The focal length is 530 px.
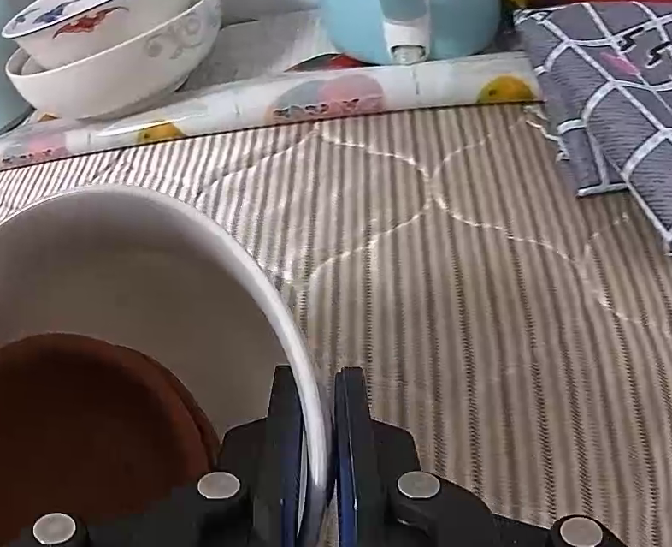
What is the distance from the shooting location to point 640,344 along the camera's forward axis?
228 mm

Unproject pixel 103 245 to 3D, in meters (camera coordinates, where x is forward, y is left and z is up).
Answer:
(0.129, 0.061, 0.007)

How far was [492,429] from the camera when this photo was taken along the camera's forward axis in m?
0.221

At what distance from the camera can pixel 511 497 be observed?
20.1 cm

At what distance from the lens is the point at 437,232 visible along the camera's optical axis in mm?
290

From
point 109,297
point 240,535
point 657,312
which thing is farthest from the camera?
point 657,312

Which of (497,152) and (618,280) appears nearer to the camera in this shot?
(618,280)

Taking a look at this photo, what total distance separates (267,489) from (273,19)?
491 millimetres

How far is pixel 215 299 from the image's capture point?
128mm

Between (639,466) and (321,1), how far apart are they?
1.245ft

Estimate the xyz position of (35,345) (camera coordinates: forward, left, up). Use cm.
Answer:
(11.2, 7.2, -1.8)

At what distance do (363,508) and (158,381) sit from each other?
0.059m

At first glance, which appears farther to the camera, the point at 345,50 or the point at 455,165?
the point at 345,50

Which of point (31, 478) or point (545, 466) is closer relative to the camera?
point (31, 478)

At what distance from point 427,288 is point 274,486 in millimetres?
199

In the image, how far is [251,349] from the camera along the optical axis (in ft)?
0.412

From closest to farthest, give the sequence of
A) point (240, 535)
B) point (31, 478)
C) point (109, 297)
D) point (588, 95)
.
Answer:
point (240, 535) < point (31, 478) < point (109, 297) < point (588, 95)

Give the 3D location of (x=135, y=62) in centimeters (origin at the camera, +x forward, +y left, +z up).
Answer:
(33.2, 14.2, 14.9)

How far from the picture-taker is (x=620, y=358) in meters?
0.227

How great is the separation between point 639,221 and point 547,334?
10.0 centimetres

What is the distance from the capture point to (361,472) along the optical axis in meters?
0.083

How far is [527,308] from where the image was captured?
25.3cm

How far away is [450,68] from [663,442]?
0.858 ft
